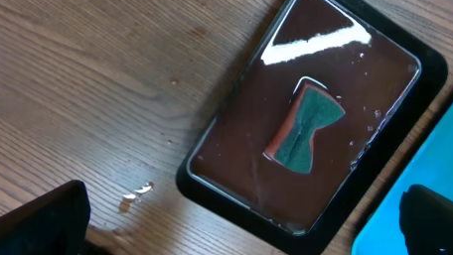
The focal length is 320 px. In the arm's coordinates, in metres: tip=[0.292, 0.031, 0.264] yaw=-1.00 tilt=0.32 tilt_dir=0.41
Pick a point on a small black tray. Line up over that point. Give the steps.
Small black tray: pixel (305, 246)
Going straight down, the gripper lands at: (231, 81)
Error right in the image ≈ 0.088 m
Error up in the image ≈ -0.194 m
Image right, in the arm's axes = (cos(yaw), sin(yaw)) = (cos(-1.00), sin(-1.00)) = (0.540, -0.841)
Image up, in the arm's axes = (-sin(yaw), cos(yaw)) = (0.841, 0.540)
Move = error right × image right + error up × image up = 0.088 × (0.540, -0.841) + (-0.194) × (0.841, 0.540) = (-0.116, -0.179) m
Goal = tip + move = (0.292, 0.031) + (-0.116, -0.179) = (0.176, -0.148) m
Distance to move = √((-0.116)² + (-0.179)²) = 0.213 m
Already lined up (within 0.02 m)? 0.213 ≥ 0.02, so no
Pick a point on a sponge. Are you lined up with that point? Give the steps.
Sponge: pixel (316, 112)
Going straight down, the gripper lands at: (231, 81)
Error right in the image ≈ 0.096 m
Error up in the image ≈ -0.033 m
Image right, in the arm's axes = (cos(yaw), sin(yaw)) = (cos(-1.00), sin(-1.00)) = (0.540, -0.841)
Image up, in the arm's axes = (-sin(yaw), cos(yaw)) = (0.841, 0.540)
Move = error right × image right + error up × image up = 0.096 × (0.540, -0.841) + (-0.033) × (0.841, 0.540) = (0.024, -0.099) m
Goal = tip + move = (0.292, 0.031) + (0.024, -0.099) = (0.316, -0.068) m
Distance to move = √(0.024² + (-0.099)²) = 0.102 m
Lined up (within 0.02 m)? 0.102 ≥ 0.02, so no
